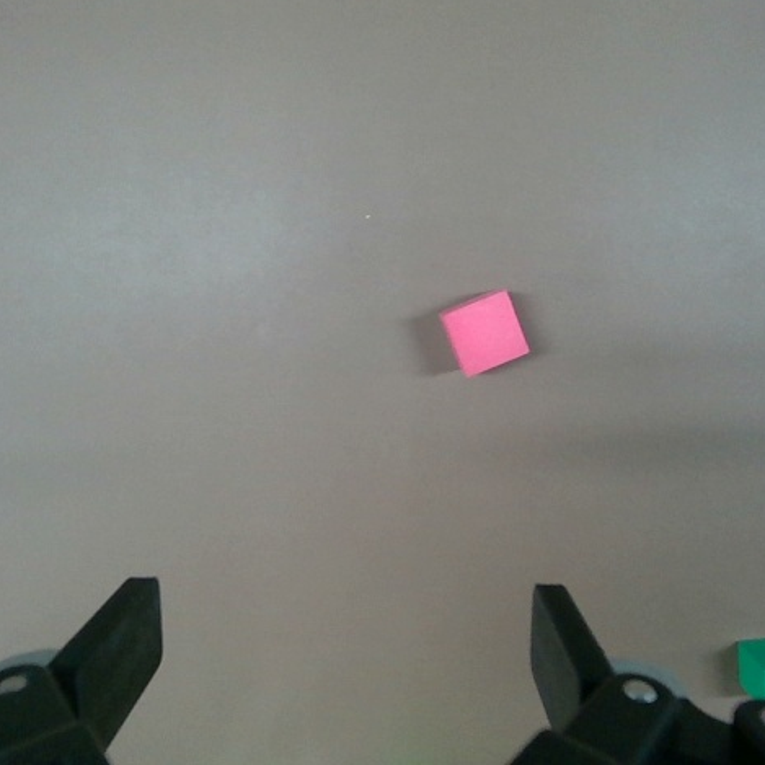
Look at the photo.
the pink cube relative to the jaws, all three axes please
Measure in millimetres. No need to be exact.
Right 95 millimetres; up 70 millimetres; forward 395 millimetres.
